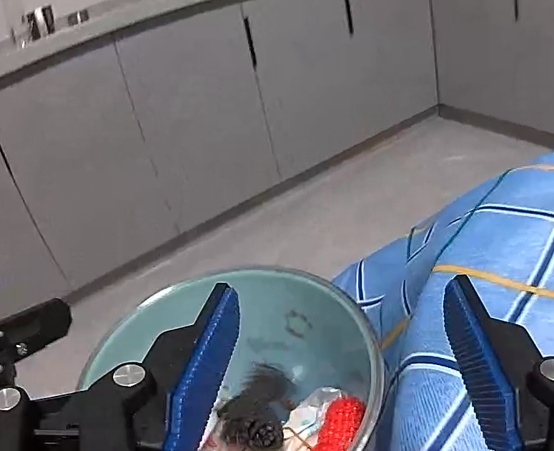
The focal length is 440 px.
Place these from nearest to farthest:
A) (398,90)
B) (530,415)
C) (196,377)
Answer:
1. (530,415)
2. (196,377)
3. (398,90)

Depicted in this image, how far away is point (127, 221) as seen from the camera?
1.277 m

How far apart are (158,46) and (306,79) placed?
52.4cm

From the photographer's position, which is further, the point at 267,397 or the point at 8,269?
the point at 8,269

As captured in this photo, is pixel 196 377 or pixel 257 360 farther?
pixel 257 360

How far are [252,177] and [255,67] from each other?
362mm

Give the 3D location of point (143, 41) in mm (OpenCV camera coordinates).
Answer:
(-372, -479, 1075)

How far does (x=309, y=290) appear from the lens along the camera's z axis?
1.113ft

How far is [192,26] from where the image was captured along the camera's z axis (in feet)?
3.717

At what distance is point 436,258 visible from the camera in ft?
1.061

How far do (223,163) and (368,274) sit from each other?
925 mm

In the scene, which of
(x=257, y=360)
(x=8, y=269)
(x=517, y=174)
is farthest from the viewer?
(x=8, y=269)

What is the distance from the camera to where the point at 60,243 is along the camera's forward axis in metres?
1.182

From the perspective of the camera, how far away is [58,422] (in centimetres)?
7.6

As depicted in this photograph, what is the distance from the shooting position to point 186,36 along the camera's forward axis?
1.135m

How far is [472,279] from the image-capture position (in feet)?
0.881

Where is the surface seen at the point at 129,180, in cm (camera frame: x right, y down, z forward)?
(-43.1, -12.2, 122.7)

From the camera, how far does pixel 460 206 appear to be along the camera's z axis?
1.277 ft

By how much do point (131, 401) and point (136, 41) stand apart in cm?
117.0

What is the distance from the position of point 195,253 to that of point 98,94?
60.1 cm

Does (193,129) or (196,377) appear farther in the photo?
(193,129)

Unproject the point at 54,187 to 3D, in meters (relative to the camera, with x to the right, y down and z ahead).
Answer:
(-0.618, -0.089, 1.109)

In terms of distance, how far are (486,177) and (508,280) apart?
1312 millimetres
